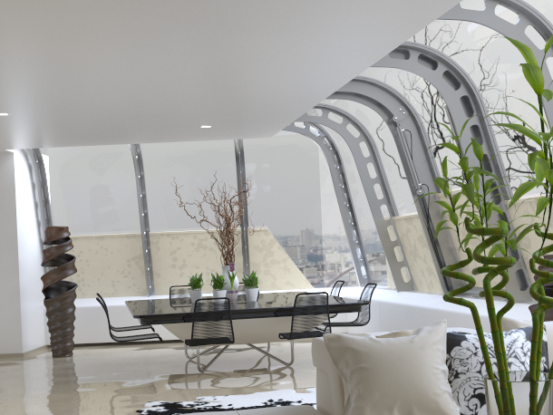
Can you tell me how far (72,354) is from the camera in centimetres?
1123

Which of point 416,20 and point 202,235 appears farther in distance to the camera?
point 202,235

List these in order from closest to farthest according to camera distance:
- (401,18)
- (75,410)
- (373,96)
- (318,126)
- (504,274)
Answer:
(504,274), (401,18), (75,410), (373,96), (318,126)

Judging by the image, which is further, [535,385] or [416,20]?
[416,20]

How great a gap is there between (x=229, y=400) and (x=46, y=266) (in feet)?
17.0

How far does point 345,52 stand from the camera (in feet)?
21.3

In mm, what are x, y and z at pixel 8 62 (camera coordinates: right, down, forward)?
(-2088, -1130, 6394)

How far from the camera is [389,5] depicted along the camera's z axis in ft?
17.4

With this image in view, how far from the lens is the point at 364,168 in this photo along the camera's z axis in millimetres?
10790

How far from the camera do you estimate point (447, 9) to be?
17.9 feet

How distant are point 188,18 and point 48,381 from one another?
5.08 metres

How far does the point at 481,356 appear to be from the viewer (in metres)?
3.74

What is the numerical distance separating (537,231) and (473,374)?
1.71m

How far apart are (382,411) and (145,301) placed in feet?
24.1

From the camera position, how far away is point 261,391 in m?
7.60

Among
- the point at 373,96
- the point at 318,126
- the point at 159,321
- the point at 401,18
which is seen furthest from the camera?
the point at 318,126

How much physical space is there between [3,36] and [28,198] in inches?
262

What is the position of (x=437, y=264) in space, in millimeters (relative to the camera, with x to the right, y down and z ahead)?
(1870, 659, 9283)

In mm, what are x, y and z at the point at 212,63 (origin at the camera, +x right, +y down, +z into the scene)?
(-524, -1178, 6713)

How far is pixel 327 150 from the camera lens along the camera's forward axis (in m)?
12.1

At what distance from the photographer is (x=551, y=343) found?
3941 mm

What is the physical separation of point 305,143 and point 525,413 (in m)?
10.2
